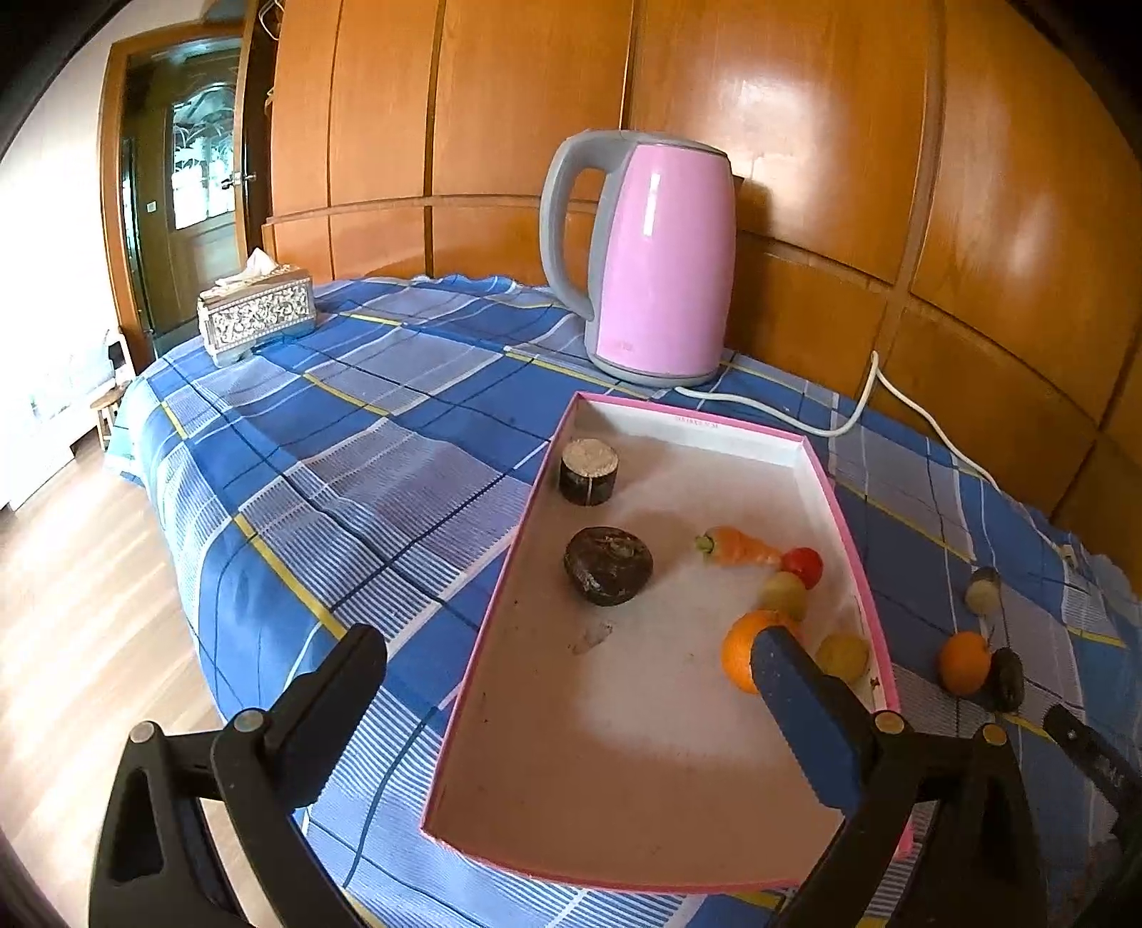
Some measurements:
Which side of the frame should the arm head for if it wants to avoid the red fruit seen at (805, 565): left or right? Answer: Left.
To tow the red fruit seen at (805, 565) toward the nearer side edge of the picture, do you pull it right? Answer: Yes.
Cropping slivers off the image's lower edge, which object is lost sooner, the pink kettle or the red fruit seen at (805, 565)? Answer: The red fruit.
